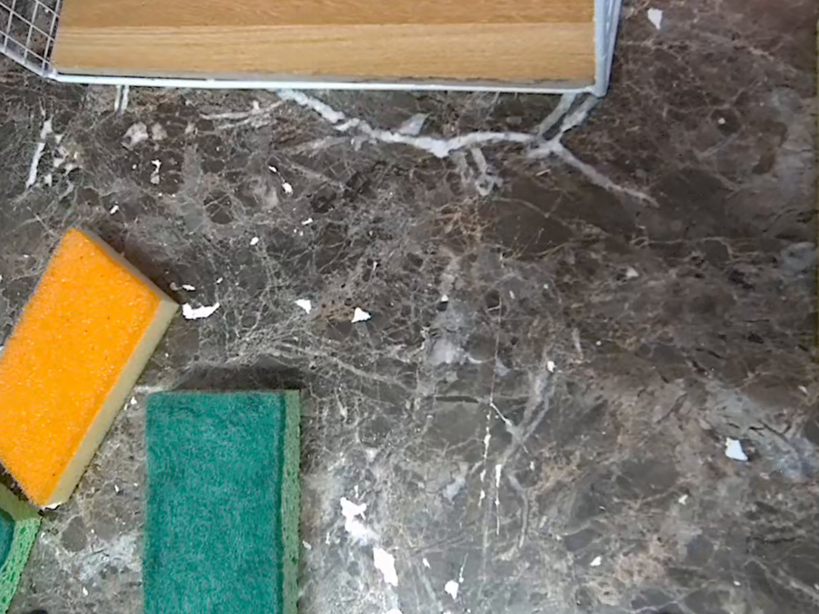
Input: I'd like the distance from the camera to the yellow sponge @ (93, 320). Give it in metres. Return JSON.
Output: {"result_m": 0.307}
Input: How long is the yellow sponge @ (93, 320) at its longest point in metres? Return JSON.
Output: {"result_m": 0.120}
